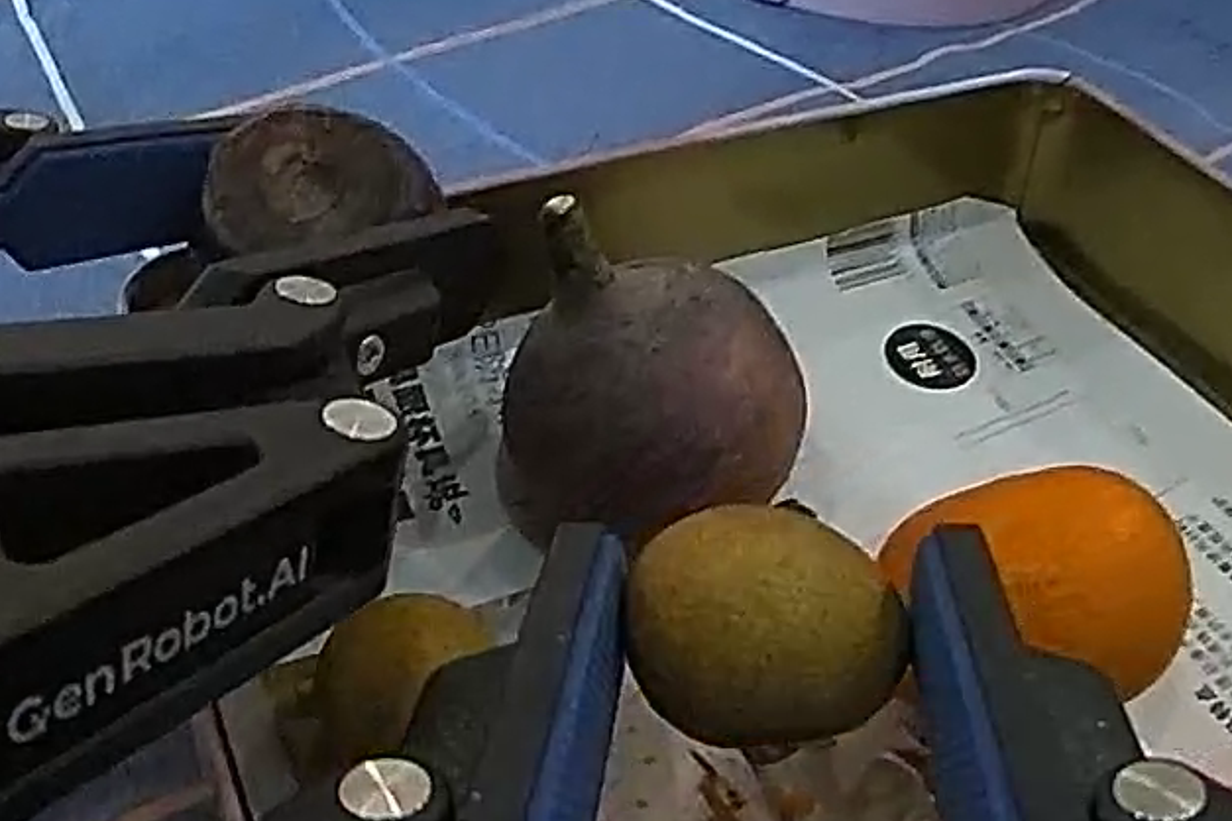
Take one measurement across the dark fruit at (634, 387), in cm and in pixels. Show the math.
True size ≈ 4.6 cm
Endpoints: (512, 360), (805, 425)
Size in the image = √((805 - 512)² + (425 - 360)²) = 300 px
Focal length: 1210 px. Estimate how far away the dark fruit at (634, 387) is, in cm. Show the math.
Distance = focal length · true size / size in the image = 1210 · 4.6 / 300 = 18.6 cm
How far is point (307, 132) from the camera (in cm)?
16.8
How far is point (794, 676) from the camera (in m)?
0.110
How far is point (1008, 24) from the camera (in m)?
0.400
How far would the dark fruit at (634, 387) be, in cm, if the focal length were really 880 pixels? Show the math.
Distance = focal length · true size / size in the image = 880 · 4.6 / 300 = 13.5 cm
